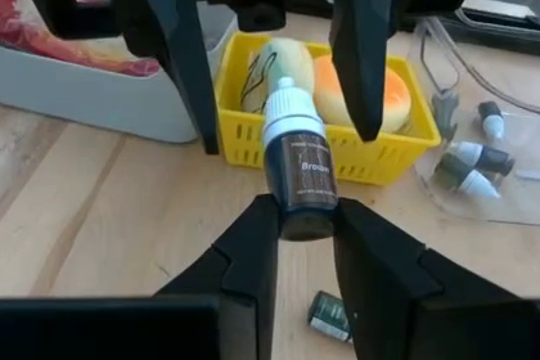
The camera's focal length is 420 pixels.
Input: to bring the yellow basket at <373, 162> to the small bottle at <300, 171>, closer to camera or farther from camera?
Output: Closer.
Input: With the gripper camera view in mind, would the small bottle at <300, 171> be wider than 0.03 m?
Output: No.
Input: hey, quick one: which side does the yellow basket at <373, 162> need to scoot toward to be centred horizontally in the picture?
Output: Left.
